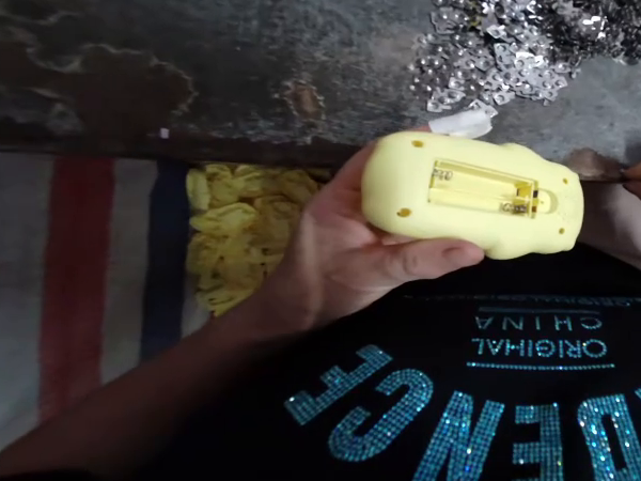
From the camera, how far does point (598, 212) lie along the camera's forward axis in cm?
25.7

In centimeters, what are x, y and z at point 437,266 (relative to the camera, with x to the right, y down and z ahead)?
(3.8, 1.5, 14.0)

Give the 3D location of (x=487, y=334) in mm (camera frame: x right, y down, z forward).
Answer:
(67, 61, 159)

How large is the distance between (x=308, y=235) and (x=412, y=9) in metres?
0.186

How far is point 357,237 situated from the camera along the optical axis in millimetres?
177

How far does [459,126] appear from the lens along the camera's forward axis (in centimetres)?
14.2

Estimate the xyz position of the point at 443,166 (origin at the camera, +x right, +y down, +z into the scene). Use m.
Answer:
(0.040, -0.038, 0.138)

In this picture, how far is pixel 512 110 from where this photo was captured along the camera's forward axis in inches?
7.38

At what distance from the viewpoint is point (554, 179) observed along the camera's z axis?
149 millimetres

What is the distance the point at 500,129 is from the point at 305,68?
0.122 meters

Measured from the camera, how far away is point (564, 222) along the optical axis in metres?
0.149

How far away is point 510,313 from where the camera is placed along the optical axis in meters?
0.167

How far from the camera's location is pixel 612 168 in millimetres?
169

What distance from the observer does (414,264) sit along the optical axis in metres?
0.146

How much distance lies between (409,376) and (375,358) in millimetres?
20
